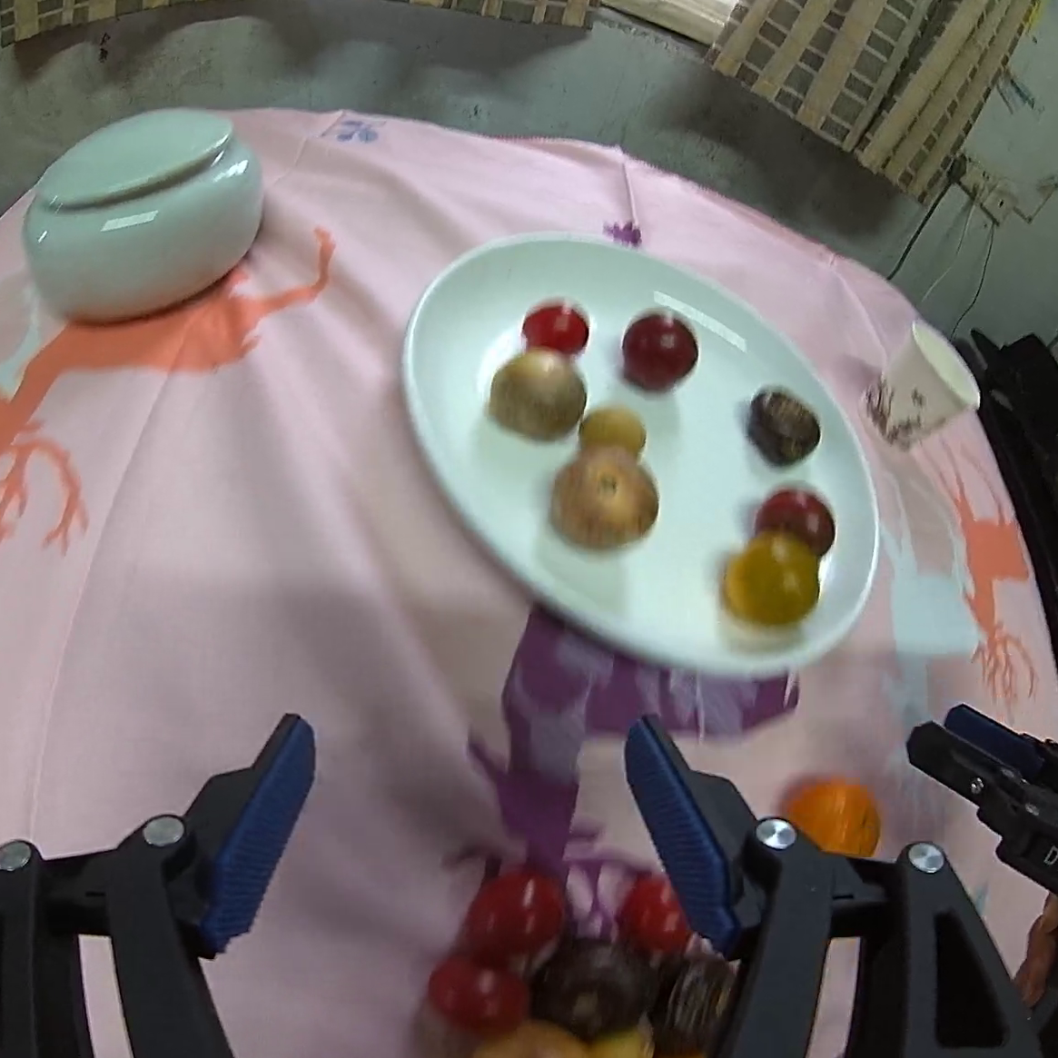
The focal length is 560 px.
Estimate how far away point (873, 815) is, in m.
0.169
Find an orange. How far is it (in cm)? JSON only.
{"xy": [838, 814], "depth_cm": 17.0}
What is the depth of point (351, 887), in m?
0.162
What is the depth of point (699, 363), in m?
0.290
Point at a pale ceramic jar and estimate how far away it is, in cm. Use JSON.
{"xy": [147, 211], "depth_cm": 18.3}
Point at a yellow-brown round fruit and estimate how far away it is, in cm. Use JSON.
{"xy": [540, 395], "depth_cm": 22.1}
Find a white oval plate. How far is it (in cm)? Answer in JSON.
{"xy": [651, 596], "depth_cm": 22.0}
